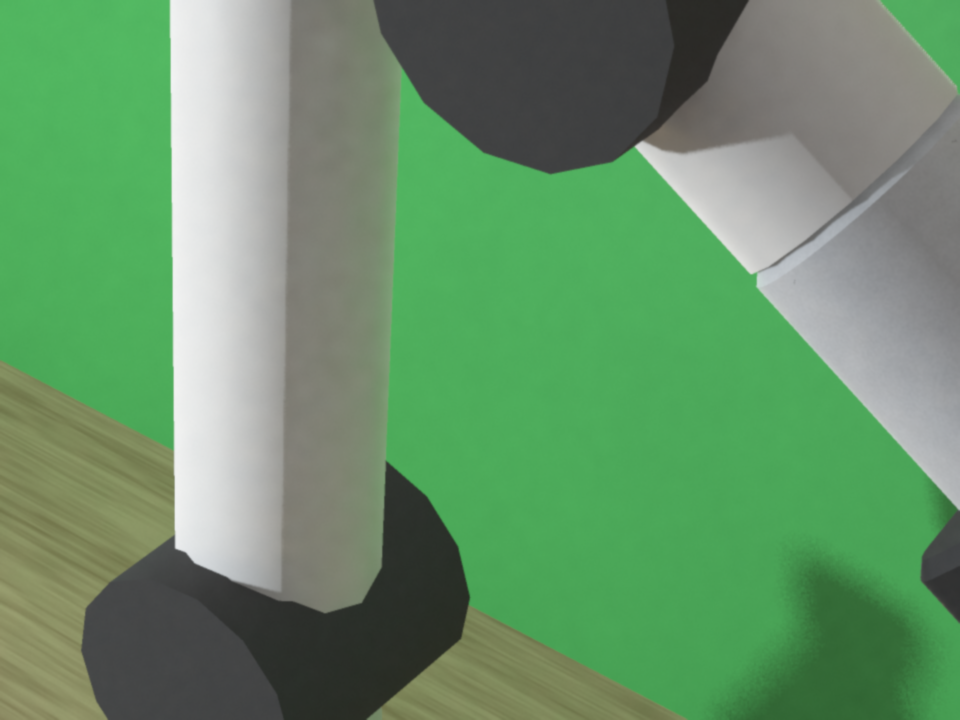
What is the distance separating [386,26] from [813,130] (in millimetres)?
91

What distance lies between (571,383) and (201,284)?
34.7 centimetres

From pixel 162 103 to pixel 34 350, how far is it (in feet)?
0.59

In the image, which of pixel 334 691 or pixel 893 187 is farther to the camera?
pixel 334 691

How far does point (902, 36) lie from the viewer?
61.5 centimetres

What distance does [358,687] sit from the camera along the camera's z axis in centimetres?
82.5

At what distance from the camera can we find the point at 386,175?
75.4 cm

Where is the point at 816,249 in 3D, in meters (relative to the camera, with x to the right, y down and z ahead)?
(0.067, -0.022, 0.607)

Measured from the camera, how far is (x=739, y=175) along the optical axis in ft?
1.99

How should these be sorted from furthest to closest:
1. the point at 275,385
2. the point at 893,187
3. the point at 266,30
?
the point at 275,385, the point at 266,30, the point at 893,187

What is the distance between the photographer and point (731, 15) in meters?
0.59

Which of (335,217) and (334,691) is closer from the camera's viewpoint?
(335,217)

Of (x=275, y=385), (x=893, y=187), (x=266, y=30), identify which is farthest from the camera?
(x=275, y=385)

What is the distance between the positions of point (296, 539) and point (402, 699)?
34.9cm

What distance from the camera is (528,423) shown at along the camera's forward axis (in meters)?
1.12

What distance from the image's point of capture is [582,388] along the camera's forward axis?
3.573ft

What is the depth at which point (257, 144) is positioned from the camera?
28.76 inches

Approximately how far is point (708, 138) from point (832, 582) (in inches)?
18.08

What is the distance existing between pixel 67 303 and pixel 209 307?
1.763 ft

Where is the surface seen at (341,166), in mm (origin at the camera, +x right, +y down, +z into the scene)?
(-34, -47, 738)

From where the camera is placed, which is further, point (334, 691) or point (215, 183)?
point (334, 691)

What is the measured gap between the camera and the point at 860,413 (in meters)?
1.00

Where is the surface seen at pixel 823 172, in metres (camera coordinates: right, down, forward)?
(0.068, -0.037, 0.602)
